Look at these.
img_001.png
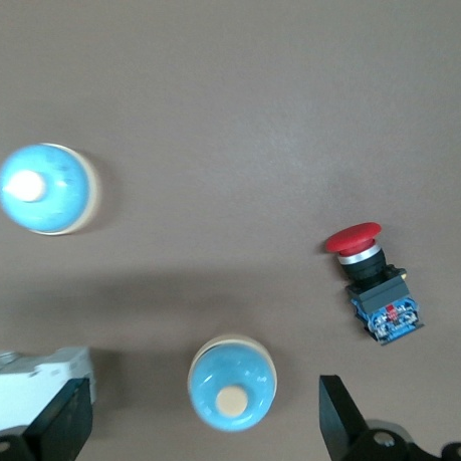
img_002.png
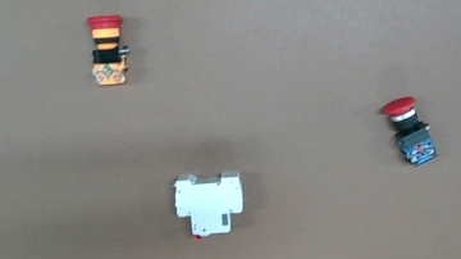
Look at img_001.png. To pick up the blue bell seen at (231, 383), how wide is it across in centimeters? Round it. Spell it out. Six centimetres.
